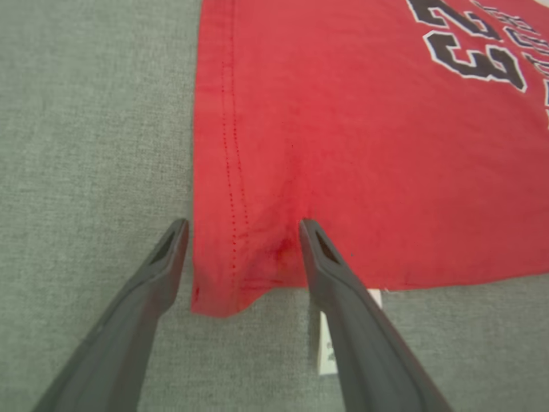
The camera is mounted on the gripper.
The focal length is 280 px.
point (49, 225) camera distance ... 92 mm
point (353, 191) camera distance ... 124 mm
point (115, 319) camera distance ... 61 mm
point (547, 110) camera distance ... 193 mm
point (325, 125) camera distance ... 136 mm
